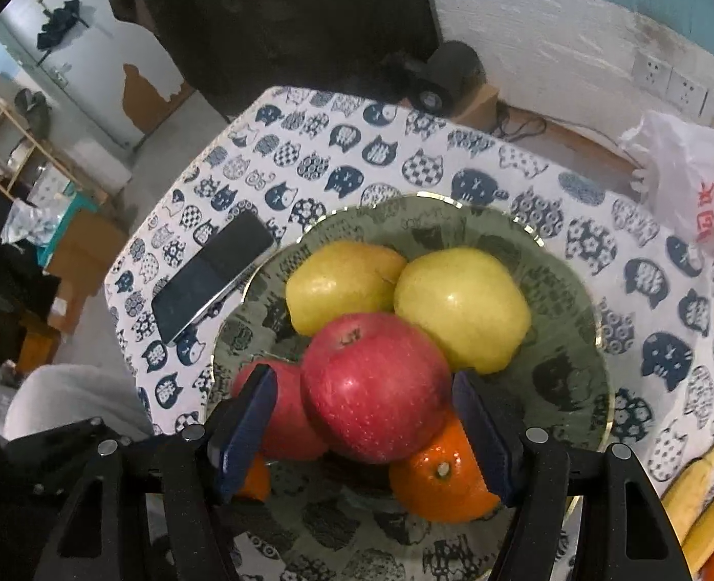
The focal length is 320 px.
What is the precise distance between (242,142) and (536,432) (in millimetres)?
446

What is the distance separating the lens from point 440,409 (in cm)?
12.3

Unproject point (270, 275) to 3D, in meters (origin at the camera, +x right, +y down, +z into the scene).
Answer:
(-0.065, -0.011, 0.232)

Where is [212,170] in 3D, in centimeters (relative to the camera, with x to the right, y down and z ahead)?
(-19.7, -16.3, 37.7)

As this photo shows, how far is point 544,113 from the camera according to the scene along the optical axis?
612mm

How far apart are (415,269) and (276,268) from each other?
4.32 inches

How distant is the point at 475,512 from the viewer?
0.380 ft

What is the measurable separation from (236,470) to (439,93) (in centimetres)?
72.5

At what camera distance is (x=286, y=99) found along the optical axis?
374 millimetres

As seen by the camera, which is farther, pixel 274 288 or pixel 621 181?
pixel 621 181

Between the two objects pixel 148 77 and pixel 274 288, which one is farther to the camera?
pixel 148 77

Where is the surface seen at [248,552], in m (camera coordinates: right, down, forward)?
(-0.081, 0.192, 0.163)

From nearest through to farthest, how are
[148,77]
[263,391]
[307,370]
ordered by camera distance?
[263,391] < [307,370] < [148,77]

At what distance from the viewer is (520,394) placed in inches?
6.67

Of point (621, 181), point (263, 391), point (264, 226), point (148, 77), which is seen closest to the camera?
point (263, 391)

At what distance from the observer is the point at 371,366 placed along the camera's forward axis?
0.384 ft

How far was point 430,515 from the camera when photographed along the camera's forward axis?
4.88 inches

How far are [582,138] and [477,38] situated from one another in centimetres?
36.2

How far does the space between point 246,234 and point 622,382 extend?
341 millimetres

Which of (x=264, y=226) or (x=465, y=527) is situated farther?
(x=264, y=226)

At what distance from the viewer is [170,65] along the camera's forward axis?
1.543m

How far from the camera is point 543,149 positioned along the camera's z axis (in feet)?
2.091

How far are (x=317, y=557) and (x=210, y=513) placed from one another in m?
0.170
